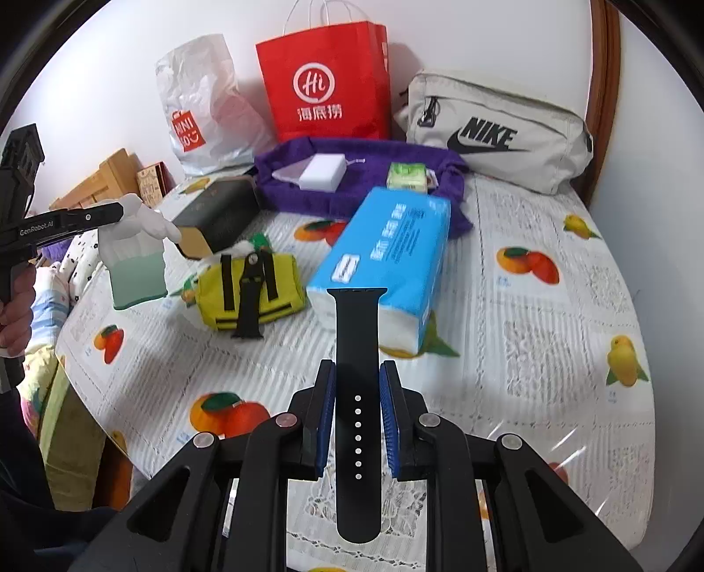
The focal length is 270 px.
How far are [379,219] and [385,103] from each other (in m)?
0.370

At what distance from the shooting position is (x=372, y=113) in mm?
410

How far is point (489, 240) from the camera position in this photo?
11.59 inches

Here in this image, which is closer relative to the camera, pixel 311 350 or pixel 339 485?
pixel 339 485

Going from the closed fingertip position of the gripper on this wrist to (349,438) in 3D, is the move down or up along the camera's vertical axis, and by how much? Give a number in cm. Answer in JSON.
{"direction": "down", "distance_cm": 2.3}

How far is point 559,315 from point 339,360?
23.8 cm

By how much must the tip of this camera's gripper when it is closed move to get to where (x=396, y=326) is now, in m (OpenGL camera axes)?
(0.027, 0.017, -0.066)

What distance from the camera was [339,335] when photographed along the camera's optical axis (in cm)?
13.2

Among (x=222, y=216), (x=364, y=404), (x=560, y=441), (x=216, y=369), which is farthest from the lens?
(x=222, y=216)

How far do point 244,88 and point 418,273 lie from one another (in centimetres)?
67.7

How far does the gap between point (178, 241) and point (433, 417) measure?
281 mm

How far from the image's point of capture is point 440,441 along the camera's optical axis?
0.221 ft

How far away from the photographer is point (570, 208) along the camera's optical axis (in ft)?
1.124

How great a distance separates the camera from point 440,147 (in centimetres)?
40.3

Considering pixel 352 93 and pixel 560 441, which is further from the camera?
pixel 352 93

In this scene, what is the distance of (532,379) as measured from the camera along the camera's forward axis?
0.615 ft

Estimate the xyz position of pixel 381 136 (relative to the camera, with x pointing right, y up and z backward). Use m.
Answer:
(0.047, 0.317, -0.458)

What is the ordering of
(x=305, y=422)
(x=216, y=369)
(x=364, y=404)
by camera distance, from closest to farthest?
(x=305, y=422)
(x=364, y=404)
(x=216, y=369)

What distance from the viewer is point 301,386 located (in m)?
0.208

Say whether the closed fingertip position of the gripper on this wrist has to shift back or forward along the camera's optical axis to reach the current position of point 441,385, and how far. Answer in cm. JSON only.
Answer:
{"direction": "forward", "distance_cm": 6.8}

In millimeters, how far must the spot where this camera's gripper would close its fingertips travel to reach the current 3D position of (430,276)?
107

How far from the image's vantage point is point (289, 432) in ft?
0.235

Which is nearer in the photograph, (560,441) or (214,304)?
(560,441)

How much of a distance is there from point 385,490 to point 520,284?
0.772ft

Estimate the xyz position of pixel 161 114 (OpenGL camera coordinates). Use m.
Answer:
(-0.630, 0.597, -0.542)

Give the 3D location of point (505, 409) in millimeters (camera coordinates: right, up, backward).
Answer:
(115, -86, -176)

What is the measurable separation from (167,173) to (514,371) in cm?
110.1
